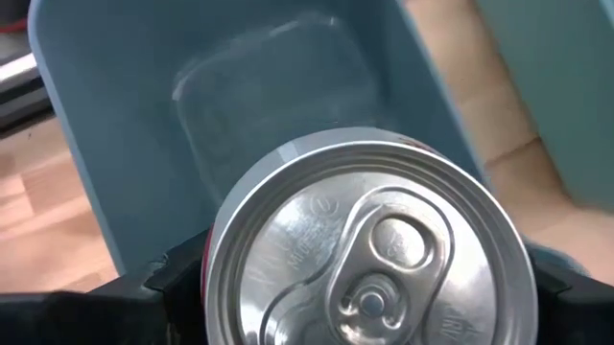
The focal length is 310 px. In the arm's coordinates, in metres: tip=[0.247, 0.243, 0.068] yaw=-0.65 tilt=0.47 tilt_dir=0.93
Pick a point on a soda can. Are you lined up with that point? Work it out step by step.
Soda can: pixel (369, 250)
Spot straight below the gripper: (338, 229)
Error right in the picture: about 0.003 m
Error up in the picture: about -0.002 m
Picture right, in the arm's axes = (cos(yaw), sin(yaw)) = (cos(-0.65), sin(-0.65)) = (0.796, -0.605)
Picture up, in the arm's axes = (-sin(yaw), cos(yaw)) = (0.605, 0.796)
Move = error right * picture right + error up * picture up = 0.003 * (0.796, -0.605) + (-0.002) * (0.605, 0.796) = (0.001, -0.003) m
Target = tip + move = (0.247, 0.243) + (0.001, -0.003) = (0.248, 0.240) m
Distance to move = sqrt(0.001^2 + (-0.003)^2) = 0.003 m
Lined up (within 0.02 m)? 0.003 < 0.02, so yes
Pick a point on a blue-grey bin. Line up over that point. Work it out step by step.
Blue-grey bin: pixel (116, 144)
Spot straight below the gripper: (338, 229)
Error right in the picture: about -0.087 m
Error up in the picture: about 0.033 m
Picture right, in the arm's axes = (cos(yaw), sin(yaw)) = (cos(-0.65), sin(-0.65)) = (0.796, -0.605)
Picture up, in the arm's axes = (-sin(yaw), cos(yaw)) = (0.605, 0.796)
Move = error right * picture right + error up * picture up = -0.087 * (0.796, -0.605) + 0.033 * (0.605, 0.796) = (-0.049, 0.079) m
Target = tip + move = (0.247, 0.243) + (-0.049, 0.079) = (0.198, 0.322) m
Distance to move = sqrt((-0.049)^2 + 0.079^2) = 0.093 m
Lined up already (within 0.02 m)? 0.093 >= 0.02, so no
